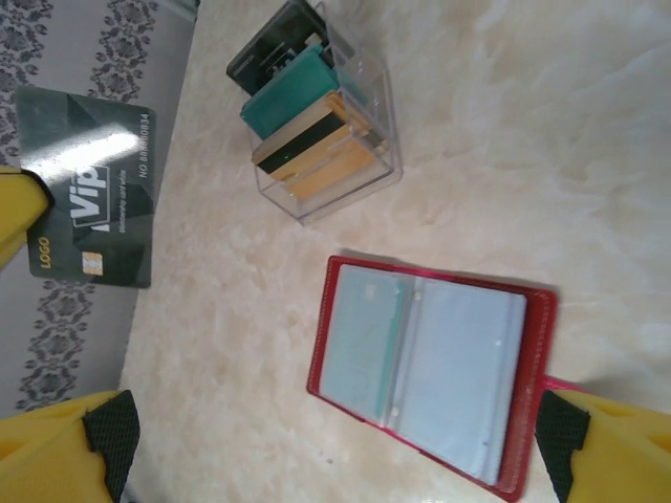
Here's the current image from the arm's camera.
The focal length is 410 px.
- How distant is the surface at (189,301) from the surface at (266,401)?
- 19.0 centimeters
- Tell me the distance between the surface at (19,190) and the surface at (386,365).
- 20.8 centimeters
- In three-dimensional space, how far apart are the surface at (594,94) and the surface at (184,55)?
- 70.0 centimeters
